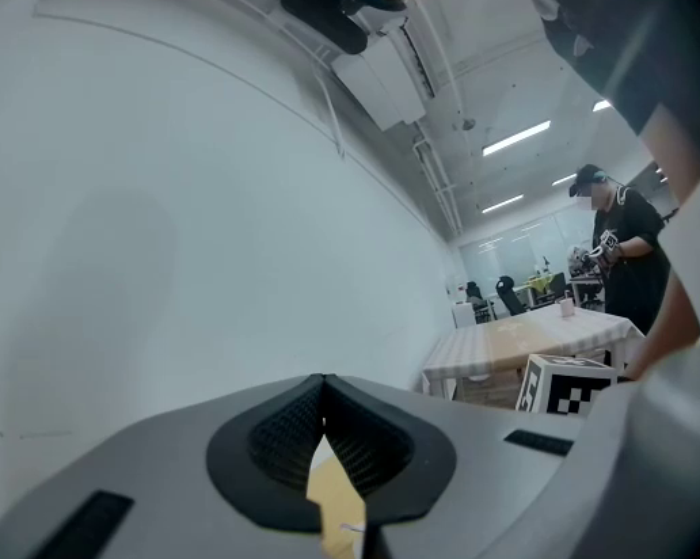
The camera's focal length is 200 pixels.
whats closer to the camera the point at (265,101) or the point at (274,280) From the camera's viewpoint, the closer of the point at (265,101) and the point at (274,280) is the point at (274,280).
whats closer to the camera the point at (404,220) or the point at (356,333) From the camera's viewpoint, the closer of the point at (404,220) and the point at (356,333) is the point at (356,333).
whats closer to the camera the point at (415,372) or the point at (210,229) From the camera's viewpoint, the closer of the point at (415,372) and the point at (210,229) is the point at (210,229).
Could you work out the distance between the point at (415,372) and the point at (404,220)? In the real scene, the point at (415,372) and the point at (404,220) are separated by 1443mm, point to point.
how far away is the point at (311,189) from the camera in this shot Relative to the camera, the point at (311,189) sits at a depth of 791mm.
